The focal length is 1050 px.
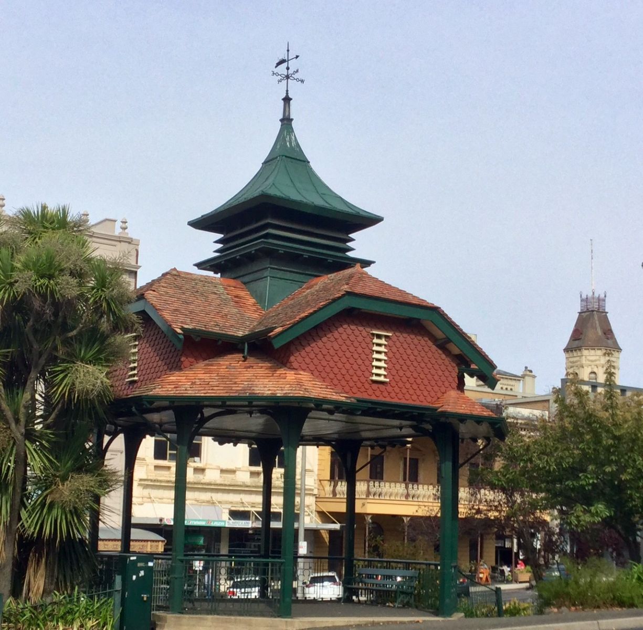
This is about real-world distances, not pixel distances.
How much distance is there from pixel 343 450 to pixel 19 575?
33.4ft

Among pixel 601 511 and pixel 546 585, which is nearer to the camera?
pixel 546 585

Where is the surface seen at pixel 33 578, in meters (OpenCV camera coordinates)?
(-5.21, 4.78, 18.97)

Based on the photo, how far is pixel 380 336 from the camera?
22625 mm

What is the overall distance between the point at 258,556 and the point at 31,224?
399 inches

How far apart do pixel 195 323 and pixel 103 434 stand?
3.44 m

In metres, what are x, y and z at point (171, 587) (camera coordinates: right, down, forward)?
(-2.85, 5.17, 19.89)

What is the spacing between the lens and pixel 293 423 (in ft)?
67.0

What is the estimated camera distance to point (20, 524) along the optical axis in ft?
61.9

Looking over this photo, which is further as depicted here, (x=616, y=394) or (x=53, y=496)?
(x=616, y=394)

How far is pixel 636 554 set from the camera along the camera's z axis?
30906 mm

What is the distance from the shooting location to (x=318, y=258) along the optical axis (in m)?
25.7

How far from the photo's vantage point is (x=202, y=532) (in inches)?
1933

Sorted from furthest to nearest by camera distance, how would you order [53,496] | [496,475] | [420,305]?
[496,475] > [420,305] > [53,496]

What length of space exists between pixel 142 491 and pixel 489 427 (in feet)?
87.9

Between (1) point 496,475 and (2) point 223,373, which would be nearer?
(2) point 223,373

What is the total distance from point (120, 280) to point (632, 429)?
631 inches

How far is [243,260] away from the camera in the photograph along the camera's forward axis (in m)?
26.0

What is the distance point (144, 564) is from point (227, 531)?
101ft

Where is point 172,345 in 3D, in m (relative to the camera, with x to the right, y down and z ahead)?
(-3.19, 0.65, 22.50)

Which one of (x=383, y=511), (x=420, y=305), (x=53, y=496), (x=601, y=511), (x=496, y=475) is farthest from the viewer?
(x=383, y=511)

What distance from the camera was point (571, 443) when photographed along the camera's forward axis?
103 ft

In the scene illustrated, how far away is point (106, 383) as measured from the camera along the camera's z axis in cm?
1934
